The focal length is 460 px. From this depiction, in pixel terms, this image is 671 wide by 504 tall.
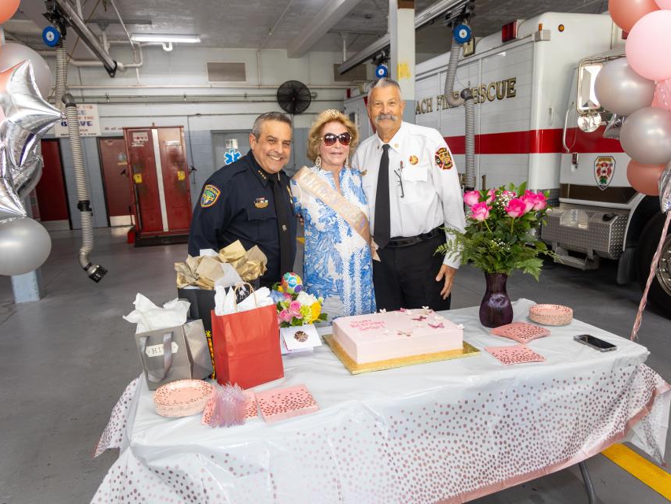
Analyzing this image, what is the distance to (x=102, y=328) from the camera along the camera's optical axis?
4.20 meters

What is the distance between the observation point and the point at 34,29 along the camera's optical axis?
8212 millimetres

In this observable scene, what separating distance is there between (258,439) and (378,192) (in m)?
1.35

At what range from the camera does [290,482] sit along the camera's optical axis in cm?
116

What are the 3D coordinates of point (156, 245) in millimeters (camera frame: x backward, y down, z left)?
(-8538, -125, 3358)

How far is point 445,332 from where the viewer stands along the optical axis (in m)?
1.51

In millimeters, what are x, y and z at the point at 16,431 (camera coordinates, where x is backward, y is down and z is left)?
(-2592, 1016, 1813)

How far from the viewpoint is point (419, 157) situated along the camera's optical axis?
7.29 feet

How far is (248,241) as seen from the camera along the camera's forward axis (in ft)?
6.58

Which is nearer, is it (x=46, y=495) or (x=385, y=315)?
(x=385, y=315)

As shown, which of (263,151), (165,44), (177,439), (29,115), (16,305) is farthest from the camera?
(165,44)

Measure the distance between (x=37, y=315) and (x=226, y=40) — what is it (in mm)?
7661

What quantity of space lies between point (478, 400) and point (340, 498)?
503 mm

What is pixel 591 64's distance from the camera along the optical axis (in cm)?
402

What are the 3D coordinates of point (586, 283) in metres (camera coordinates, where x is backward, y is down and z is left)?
(-4.82, 0.34, -2.67)

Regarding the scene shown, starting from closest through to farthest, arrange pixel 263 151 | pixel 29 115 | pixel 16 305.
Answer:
pixel 29 115 → pixel 263 151 → pixel 16 305

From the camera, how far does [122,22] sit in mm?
8142

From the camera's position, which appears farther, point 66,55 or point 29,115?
point 66,55

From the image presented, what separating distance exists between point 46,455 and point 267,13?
26.2ft

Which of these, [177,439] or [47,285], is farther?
[47,285]

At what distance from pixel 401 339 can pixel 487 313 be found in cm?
50

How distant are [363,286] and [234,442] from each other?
1154 millimetres

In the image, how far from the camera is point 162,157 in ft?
29.3
